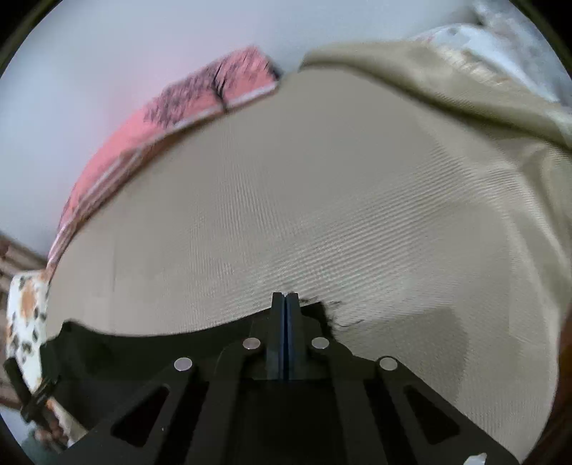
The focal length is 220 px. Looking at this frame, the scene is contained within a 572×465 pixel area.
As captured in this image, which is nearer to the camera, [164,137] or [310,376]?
[310,376]

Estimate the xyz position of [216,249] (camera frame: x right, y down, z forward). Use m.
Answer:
(-0.062, 0.006, 0.196)

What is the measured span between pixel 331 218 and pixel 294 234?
0.103 feet

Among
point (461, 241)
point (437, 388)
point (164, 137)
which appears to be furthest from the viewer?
point (164, 137)

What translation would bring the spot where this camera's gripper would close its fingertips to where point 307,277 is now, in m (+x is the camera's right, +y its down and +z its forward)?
(0.015, -0.012, 0.026)

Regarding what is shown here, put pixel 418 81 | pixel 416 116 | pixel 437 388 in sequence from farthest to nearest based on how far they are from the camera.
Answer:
pixel 418 81 > pixel 416 116 > pixel 437 388

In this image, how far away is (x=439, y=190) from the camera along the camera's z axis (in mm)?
140

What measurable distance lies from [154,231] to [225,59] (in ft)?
0.947

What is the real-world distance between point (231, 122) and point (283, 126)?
0.316ft

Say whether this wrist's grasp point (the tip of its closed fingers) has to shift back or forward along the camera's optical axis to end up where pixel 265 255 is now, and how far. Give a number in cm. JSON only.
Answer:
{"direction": "forward", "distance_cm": 4.6}

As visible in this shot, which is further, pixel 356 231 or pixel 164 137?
pixel 164 137

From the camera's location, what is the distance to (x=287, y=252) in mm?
169

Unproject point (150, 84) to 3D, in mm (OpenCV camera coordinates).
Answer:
(-303, -359, 332)

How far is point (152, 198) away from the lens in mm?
284

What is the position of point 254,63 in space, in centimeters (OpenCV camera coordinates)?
(-4.5, -26.4, 24.3)

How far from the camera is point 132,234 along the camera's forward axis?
27.2 cm

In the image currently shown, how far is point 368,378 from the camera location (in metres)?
0.063

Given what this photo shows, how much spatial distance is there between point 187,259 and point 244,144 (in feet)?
0.488

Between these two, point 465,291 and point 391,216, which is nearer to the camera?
point 465,291

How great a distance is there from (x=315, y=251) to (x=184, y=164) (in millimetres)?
240

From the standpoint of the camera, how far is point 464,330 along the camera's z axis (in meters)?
0.099

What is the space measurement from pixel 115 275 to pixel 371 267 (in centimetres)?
33.1

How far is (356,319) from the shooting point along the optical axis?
0.432ft

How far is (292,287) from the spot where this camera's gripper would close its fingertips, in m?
0.028

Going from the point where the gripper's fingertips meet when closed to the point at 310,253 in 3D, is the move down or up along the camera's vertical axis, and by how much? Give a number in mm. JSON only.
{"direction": "up", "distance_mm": 29}

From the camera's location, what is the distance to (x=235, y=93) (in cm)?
26.5

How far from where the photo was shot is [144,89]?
0.336 metres
